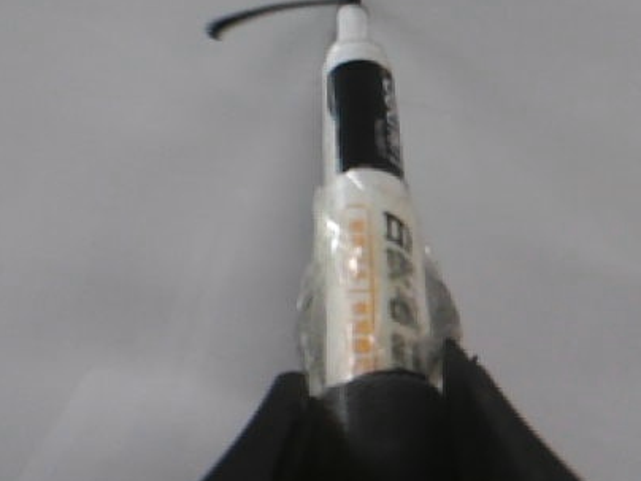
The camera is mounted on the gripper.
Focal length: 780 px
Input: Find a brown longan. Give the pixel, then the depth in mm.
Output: Can't see any brown longan
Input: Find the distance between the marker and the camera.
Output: 126 mm
